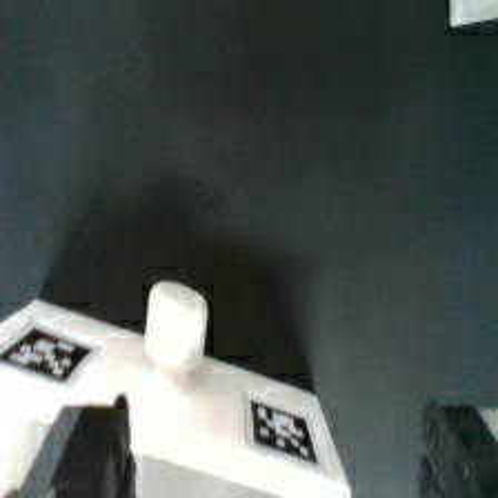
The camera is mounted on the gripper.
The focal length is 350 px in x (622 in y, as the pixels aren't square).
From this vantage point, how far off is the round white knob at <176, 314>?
11 centimetres

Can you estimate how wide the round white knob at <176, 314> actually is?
2 centimetres

